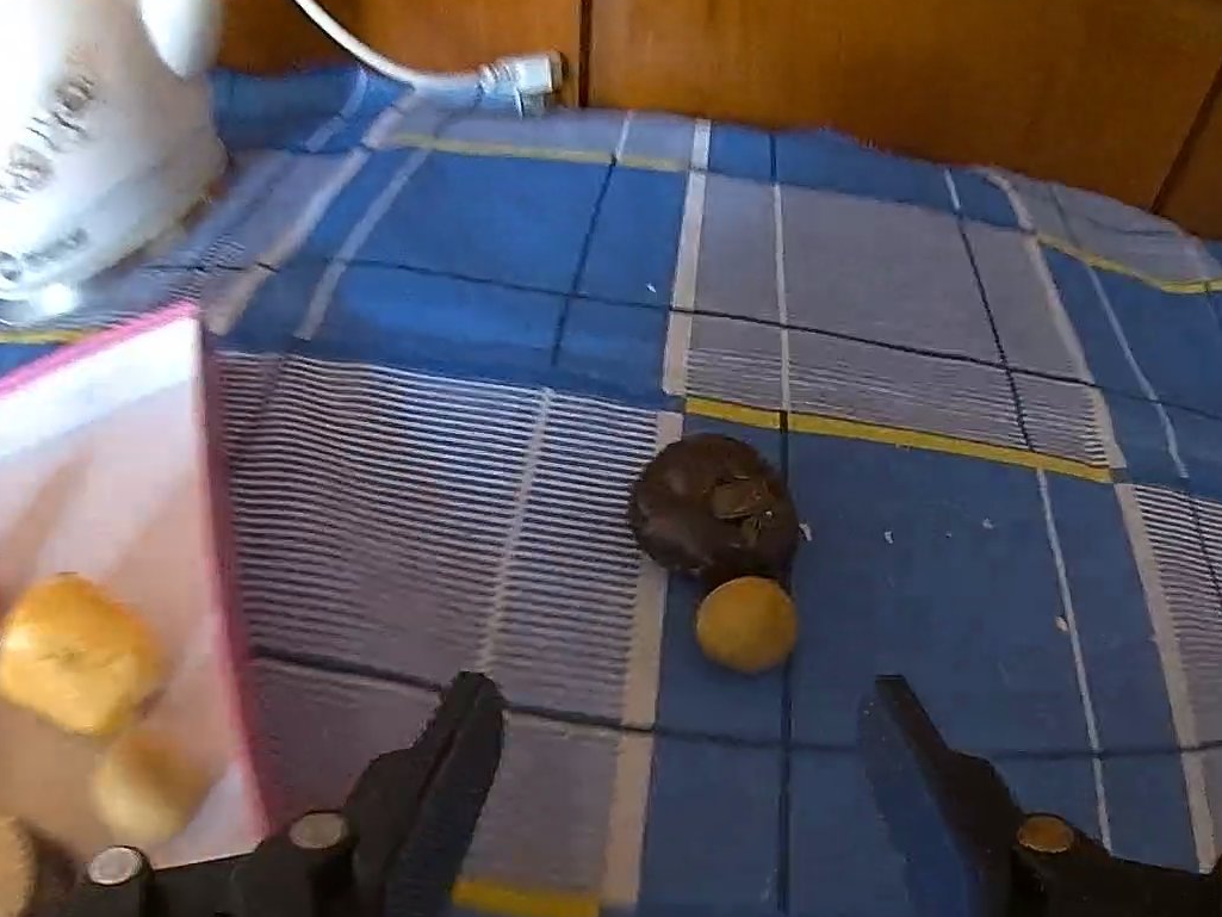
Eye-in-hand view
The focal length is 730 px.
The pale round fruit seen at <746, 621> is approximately 1.0 inches in width.
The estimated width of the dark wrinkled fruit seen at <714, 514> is 1.8 inches.
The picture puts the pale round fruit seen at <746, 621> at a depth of 6.8 inches.
